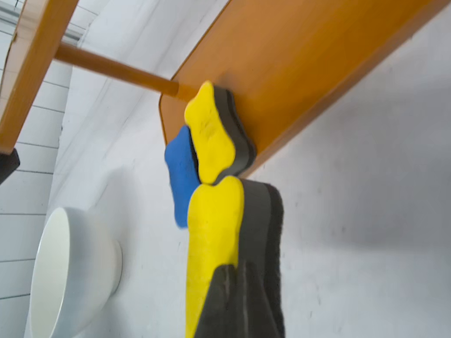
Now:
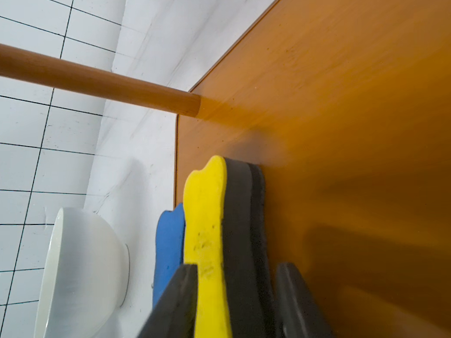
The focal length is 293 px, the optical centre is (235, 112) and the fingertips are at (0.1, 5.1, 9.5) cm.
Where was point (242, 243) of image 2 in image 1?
[228, 117]
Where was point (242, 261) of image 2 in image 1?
[230, 123]
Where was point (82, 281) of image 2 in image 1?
[86, 265]
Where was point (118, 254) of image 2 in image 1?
[112, 246]
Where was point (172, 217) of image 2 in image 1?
[177, 140]
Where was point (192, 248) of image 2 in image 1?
[200, 135]
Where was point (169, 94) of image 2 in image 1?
[159, 79]
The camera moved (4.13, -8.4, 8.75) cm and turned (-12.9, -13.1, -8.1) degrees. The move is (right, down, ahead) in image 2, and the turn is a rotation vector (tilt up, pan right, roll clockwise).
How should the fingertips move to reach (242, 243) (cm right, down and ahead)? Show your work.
In image 1: (228, 117)
Lens distortion: small
Corrected for the turn = (228, 117) rotated by (12.9, 13.1, 8.1) degrees = (301, 53)
Disparity in y = 53 - 243 = -190 px
Pixels from centre = 53 - 112 = -59 px
Depth = (focal length * move down - pixels from centre * move ahead) / disparity = (293 * (-8.4) - (-59) * 8.75) / (-190) = (-2461.2 - (-516.25)) / (-190) = -1944.95 / (-190) = 10.2 cm
Right of the camera ~ 0.3 cm
Down from the camera ~ 4.3 cm
From the fingertips = (right, down, depth) - fingertips = (0.3, 4.3, 10.2) - (0.1, 5.1, 9.5) = (0.2, -0.8, 0.7) cm
Would the fingertips close on that exact spot? maybe
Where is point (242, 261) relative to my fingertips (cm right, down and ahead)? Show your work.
In image 1: (230, 123)
Lens distortion: small
Corrected for the turn = (230, 123) rotated by (12.9, 13.1, 8.1) degrees = (302, 60)
Disparity in y = 60 - 261 = -201 px
Pixels from centre = 60 - 112 = -52 px
Depth = (focal length * move down - pixels from centre * move ahead) / disparity = (293 * (-8.4) - (-52) * 8.75) / (-201) = (-2461.2 - (-455)) / (-201) = -2006.2 / (-201) = 10.0 cm
Right of the camera ~ 0.2 cm
Down from the camera ~ 4.7 cm
From the fingertips = (right, down, depth) - fingertips = (0.2, 4.7, 10.0) - (0.1, 5.1, 9.5) = (0.1, -0.4, 0.5) cm
Would the fingertips close on that exact spot? maybe
